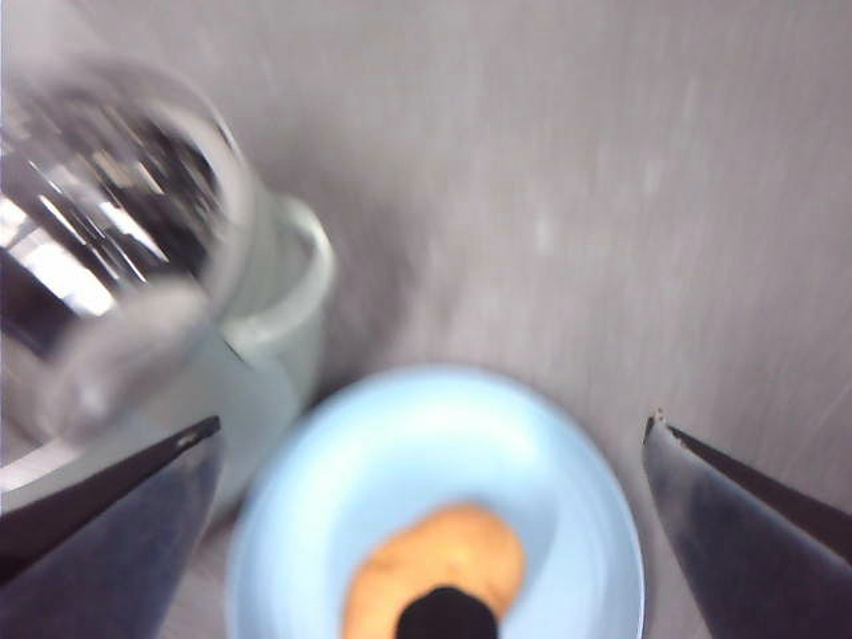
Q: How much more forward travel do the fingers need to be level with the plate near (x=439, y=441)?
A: About 17.4 cm, forward only.
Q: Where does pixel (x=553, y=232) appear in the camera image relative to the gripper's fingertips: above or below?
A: In the camera image, pixel (x=553, y=232) is above the gripper's fingertips.
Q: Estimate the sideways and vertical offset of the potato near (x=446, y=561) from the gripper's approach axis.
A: Move the gripper 0.4 cm to the right and 11.6 cm down.
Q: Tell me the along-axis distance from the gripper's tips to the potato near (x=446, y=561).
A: Estimated 8.5 cm.
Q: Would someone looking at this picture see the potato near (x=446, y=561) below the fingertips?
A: Yes.
